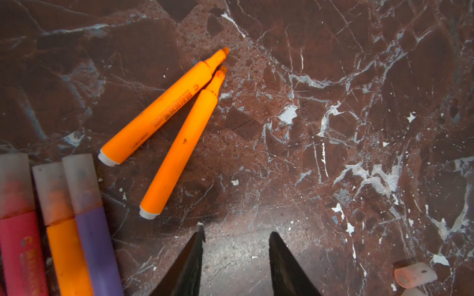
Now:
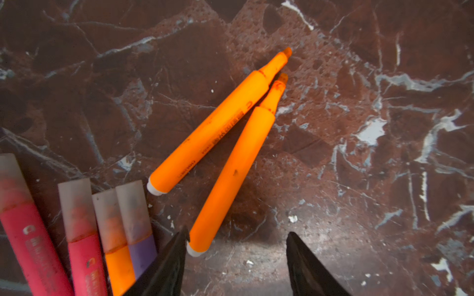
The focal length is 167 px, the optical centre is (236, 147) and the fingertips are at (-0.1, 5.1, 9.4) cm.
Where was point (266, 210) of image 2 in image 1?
[213, 177]
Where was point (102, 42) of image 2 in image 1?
[49, 21]
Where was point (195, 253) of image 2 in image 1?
[149, 215]
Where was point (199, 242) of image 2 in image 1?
[152, 205]
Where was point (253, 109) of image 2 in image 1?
[200, 92]
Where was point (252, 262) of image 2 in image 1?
[202, 223]
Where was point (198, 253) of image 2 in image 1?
[152, 214]
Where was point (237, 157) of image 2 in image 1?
[186, 129]
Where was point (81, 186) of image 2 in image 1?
[15, 161]
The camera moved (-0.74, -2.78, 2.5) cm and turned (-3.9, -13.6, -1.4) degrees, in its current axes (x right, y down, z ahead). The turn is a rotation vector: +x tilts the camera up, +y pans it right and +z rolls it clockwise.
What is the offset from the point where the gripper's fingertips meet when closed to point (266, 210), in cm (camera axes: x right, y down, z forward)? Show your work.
Match in image 1: (213, 177)
Lens distortion: small
Corrected for the turn = (213, 177) rotated by (3.9, 13.6, 1.4) degrees = (252, 165)
Parallax in y = 165 − 210 = -45 px
Pixels from centre = 165 − 147 = 18 px
Depth = (focal length × move down − pixels from centre × move ahead) ÷ parallax = (167 × (-2.78) − 18 × 2.5) ÷ (-45) = (-464.26 − 45) ÷ (-45) = -509.26 ÷ (-45) = 11.3 cm
Right of the camera ≈ 2.1 cm
Down from the camera ≈ 4.0 cm
Offset = (right, down, depth) − fingertips = (2.1, 4.0, 11.3) − (-0.1, 5.1, 9.4) = (2.2, -1.1, 1.9) cm
Between the fingers? no
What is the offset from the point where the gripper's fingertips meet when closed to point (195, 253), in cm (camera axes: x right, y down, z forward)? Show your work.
Match in image 1: (149, 215)
Lens distortion: small
Corrected for the turn = (149, 215) rotated by (3.9, 13.6, 1.4) degrees = (195, 195)
Parallax in y = 195 − 253 = -58 px
Pixels from centre = 195 − 147 = 48 px
Depth = (focal length × move down − pixels from centre × move ahead) ÷ parallax = (167 × (-2.78) − 48 × 2.5) ÷ (-58) = (-464.26 − 120) ÷ (-58) = -584.26 ÷ (-58) = 10.1 cm
Right of the camera ≈ -2.5 cm
Down from the camera ≈ 6.0 cm
Offset = (right, down, depth) − fingertips = (-2.5, 6.0, 10.1) − (-0.1, 5.1, 9.4) = (-2.4, 0.9, 0.7) cm
Between the fingers? maybe
